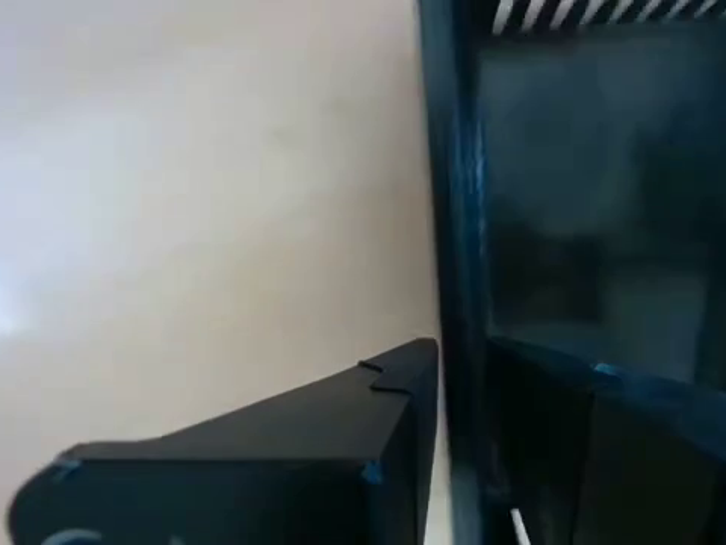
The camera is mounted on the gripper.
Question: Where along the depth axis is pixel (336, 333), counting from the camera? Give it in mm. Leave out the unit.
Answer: 155

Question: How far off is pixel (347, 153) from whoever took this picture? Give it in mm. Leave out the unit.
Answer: 144

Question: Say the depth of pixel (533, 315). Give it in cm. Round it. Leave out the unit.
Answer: 15

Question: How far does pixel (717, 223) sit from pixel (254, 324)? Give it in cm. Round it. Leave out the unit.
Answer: 15

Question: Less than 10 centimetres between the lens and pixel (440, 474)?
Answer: No.

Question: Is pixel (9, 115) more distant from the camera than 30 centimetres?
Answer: No.

